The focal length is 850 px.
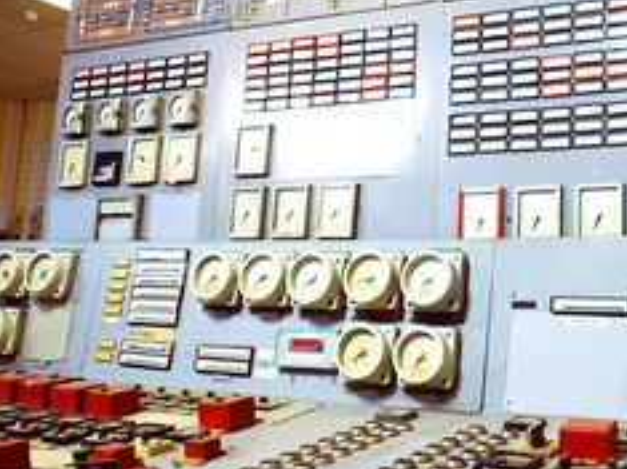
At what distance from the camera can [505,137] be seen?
8.48ft

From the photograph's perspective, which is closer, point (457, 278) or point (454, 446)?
point (454, 446)

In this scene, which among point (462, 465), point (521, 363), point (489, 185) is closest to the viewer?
point (462, 465)

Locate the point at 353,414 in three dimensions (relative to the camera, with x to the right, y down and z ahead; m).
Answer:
(0.10, 0.40, 1.94)

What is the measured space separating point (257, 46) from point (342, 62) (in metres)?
0.40

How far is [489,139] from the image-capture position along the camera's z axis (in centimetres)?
261

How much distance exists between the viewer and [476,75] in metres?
2.67

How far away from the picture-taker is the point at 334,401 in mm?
2074

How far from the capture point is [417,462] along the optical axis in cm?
147

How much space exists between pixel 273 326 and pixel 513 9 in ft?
4.11

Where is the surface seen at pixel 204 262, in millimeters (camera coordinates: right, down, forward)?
(-287, 73, 2475)

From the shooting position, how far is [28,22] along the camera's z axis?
20.5ft

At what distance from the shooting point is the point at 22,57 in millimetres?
7094

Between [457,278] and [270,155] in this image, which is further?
[270,155]

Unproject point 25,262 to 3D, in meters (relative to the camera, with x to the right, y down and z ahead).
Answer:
(-0.84, 0.08, 2.83)

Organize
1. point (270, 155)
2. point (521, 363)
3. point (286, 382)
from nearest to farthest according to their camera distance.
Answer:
1. point (521, 363)
2. point (286, 382)
3. point (270, 155)

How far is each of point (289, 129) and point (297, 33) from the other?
36 centimetres

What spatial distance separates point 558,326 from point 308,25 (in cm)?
171

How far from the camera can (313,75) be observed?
3.05m

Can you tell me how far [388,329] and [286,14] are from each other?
1561 millimetres

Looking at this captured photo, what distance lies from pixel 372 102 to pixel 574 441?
1.70 meters

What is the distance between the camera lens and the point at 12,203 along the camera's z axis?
28.1 feet

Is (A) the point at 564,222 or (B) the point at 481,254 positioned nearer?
(B) the point at 481,254
